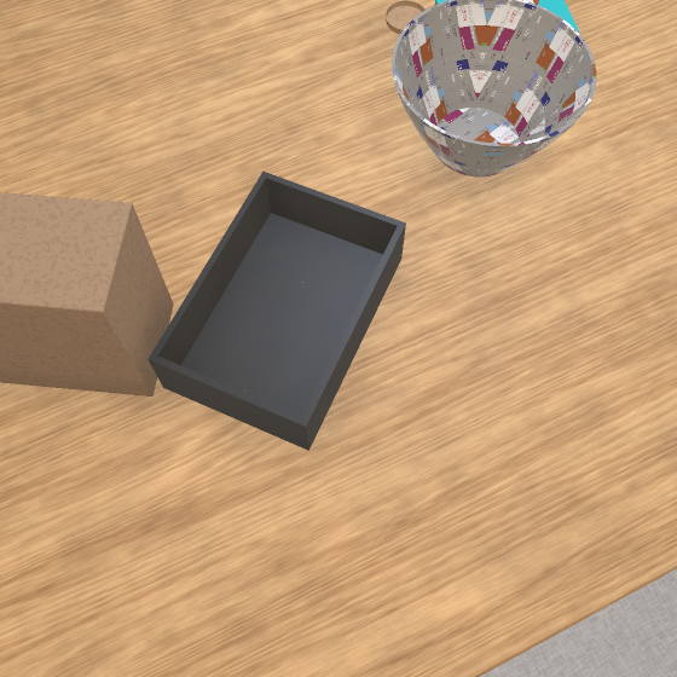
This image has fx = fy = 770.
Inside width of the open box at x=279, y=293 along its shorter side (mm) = 139
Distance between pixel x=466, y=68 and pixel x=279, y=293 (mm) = 332
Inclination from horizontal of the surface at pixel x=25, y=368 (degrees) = 90
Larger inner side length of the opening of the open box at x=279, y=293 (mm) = 211
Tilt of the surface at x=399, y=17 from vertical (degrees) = 90
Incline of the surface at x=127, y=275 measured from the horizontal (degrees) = 90
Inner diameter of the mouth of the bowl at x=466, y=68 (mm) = 194
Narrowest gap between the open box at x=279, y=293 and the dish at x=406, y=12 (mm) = 293
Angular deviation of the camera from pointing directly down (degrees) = 26
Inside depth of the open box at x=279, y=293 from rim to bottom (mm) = 58
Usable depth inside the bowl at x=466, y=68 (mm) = 108
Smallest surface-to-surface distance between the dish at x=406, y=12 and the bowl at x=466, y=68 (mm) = 107
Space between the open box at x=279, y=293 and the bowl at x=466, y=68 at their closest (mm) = 87
